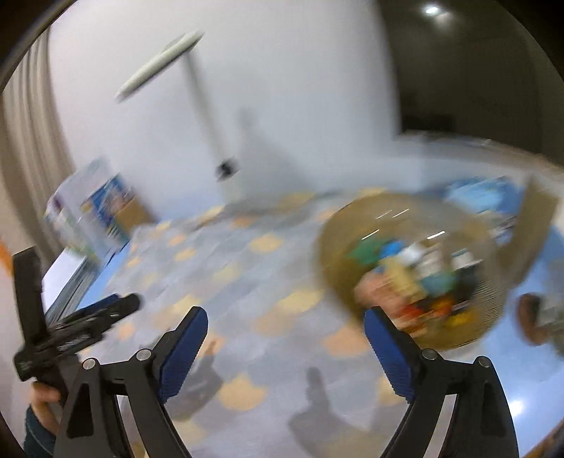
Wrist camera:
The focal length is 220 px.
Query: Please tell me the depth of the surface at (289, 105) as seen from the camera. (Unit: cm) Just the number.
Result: 38.0
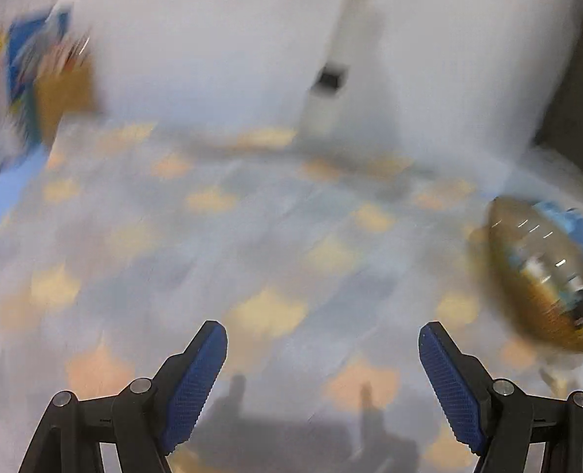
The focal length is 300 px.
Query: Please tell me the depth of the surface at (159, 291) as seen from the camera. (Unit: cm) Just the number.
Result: 22.1
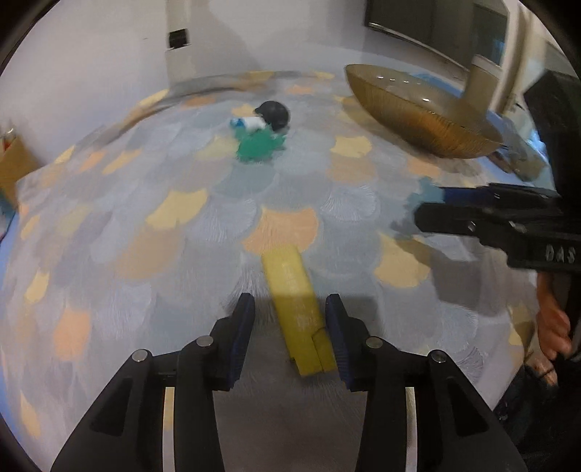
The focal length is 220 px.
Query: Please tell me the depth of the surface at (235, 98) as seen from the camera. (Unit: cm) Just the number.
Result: 27.8
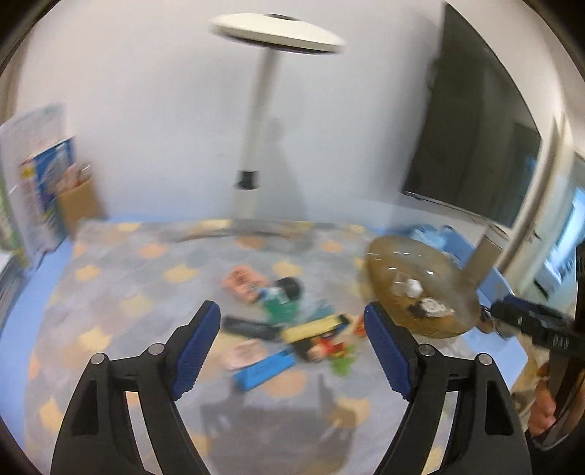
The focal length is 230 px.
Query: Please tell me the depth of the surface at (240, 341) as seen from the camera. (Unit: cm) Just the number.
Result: 26.9
